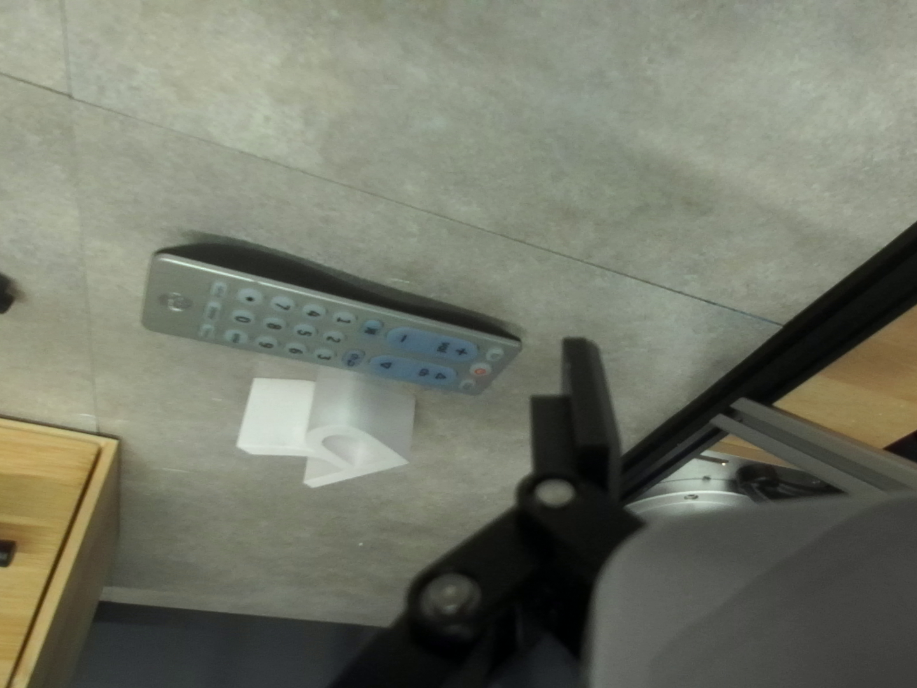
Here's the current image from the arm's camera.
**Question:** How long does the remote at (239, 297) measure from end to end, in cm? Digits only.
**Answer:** 14.9

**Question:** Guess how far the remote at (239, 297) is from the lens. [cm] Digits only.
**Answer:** 26.5

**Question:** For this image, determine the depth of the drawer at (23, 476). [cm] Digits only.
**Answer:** 36.9

